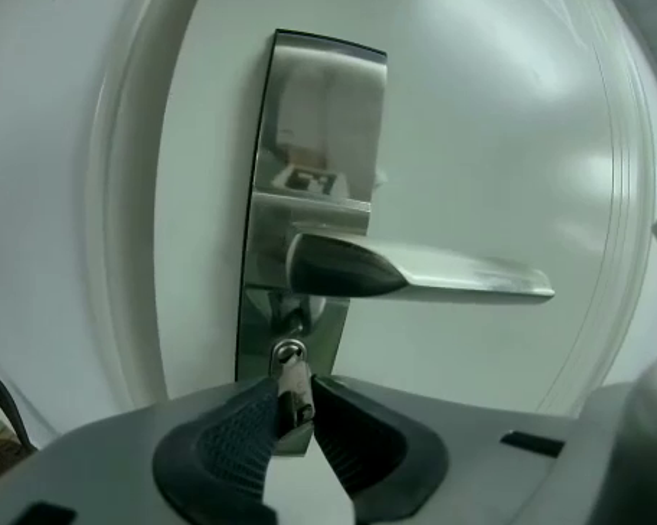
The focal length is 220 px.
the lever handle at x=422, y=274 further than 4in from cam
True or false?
false
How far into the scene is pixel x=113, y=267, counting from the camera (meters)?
The camera is 0.15m from pixel x=113, y=267.
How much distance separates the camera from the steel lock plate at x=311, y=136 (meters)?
The camera is 0.10m from the steel lock plate at x=311, y=136.
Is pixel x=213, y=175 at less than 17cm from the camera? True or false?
true
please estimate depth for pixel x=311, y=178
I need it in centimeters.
It's about 11cm away.
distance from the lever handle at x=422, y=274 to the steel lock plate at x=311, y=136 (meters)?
Around 0.09m.
